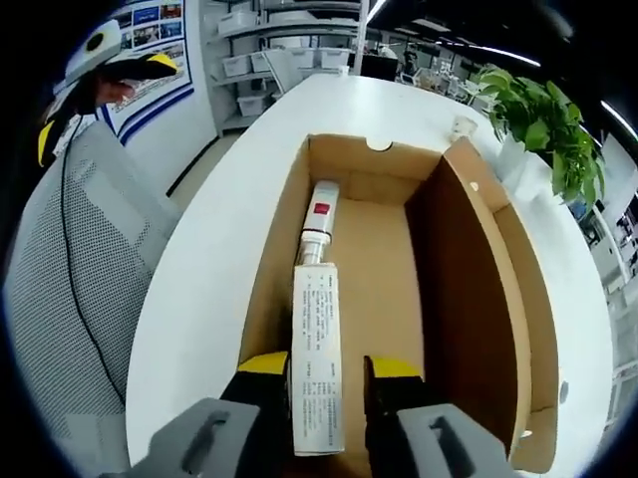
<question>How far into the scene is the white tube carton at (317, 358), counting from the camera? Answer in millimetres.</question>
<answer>98</answer>
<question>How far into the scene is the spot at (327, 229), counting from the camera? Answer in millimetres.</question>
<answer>199</answer>
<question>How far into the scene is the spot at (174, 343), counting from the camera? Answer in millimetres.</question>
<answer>154</answer>
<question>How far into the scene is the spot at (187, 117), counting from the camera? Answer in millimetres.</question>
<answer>1281</answer>
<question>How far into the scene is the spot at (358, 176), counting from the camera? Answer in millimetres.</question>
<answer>231</answer>
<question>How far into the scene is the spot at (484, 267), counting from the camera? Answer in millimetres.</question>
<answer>125</answer>
